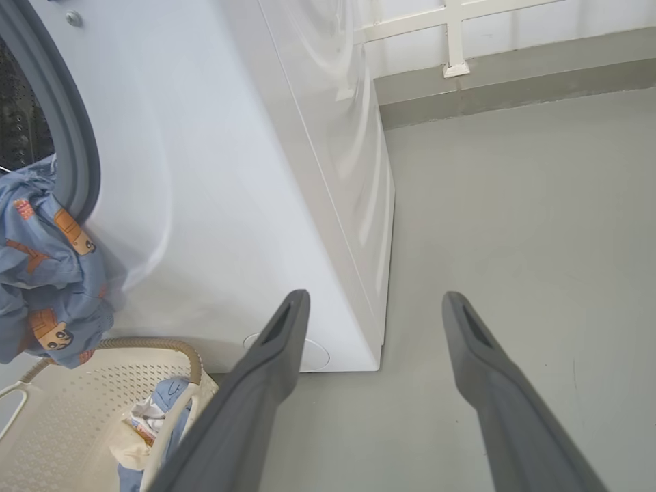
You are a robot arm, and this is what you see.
**Depth reading at the surface at x=171, y=435?**
Roughly 0.336 m.

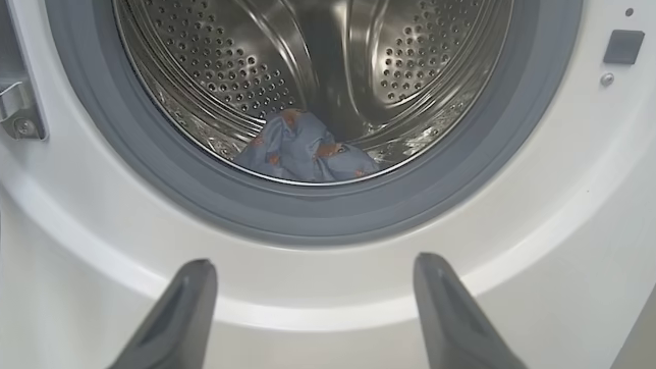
**Depth reading at the surface at x=484, y=339?**
Roughly 0.078 m.

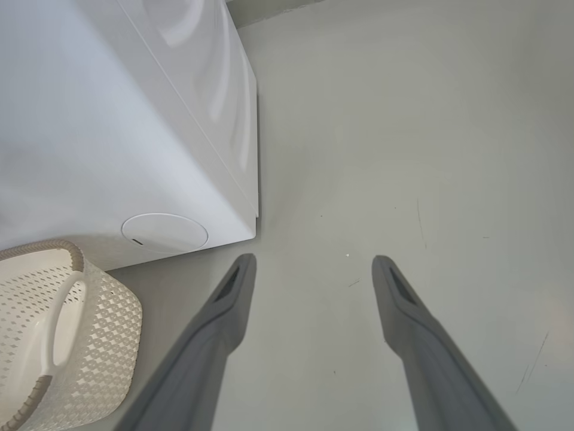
**Depth reading at the surface at x=181, y=103?**
Roughly 0.282 m.

